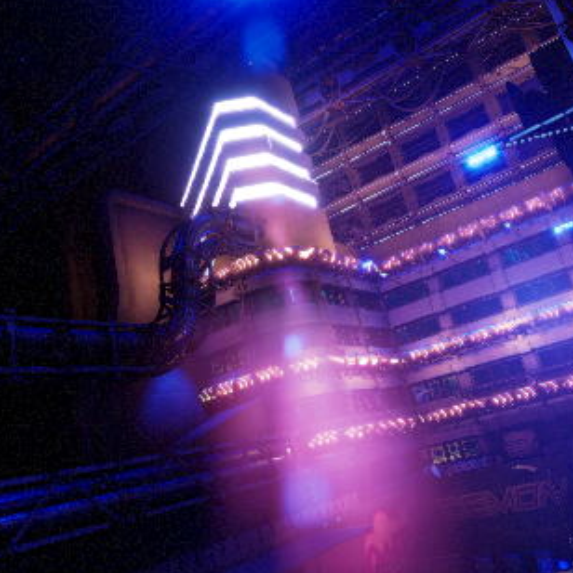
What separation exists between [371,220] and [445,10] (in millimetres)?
20082

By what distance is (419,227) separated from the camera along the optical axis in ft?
160

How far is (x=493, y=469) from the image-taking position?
3868 centimetres

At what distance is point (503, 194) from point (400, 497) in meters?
23.4

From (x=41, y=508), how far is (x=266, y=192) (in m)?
29.1

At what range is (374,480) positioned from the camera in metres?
39.8

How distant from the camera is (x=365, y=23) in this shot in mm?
51773

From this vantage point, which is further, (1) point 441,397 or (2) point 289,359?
(1) point 441,397

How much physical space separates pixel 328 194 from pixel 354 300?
19.5 m

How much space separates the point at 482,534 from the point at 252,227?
24991mm

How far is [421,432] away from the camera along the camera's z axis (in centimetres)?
4663

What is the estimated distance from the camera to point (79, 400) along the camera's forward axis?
33544 millimetres

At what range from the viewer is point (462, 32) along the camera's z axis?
164 ft

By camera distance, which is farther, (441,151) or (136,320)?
(441,151)

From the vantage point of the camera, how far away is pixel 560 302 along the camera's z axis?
40.9m

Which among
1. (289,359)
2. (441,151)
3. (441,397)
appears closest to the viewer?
(289,359)

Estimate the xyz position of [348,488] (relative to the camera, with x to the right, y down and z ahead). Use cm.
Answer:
(388, 1244, 3763)

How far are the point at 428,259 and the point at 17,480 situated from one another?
36.0 meters

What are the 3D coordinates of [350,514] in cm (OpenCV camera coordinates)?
(367, 1289, 3458)

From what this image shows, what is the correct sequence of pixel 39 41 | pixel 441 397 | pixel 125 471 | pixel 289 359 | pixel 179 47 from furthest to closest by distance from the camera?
pixel 39 41, pixel 441 397, pixel 289 359, pixel 125 471, pixel 179 47

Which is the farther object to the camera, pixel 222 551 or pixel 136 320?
pixel 136 320

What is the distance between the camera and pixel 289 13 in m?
20.6

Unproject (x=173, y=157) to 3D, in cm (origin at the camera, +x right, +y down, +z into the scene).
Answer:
(-903, -1049, 4735)
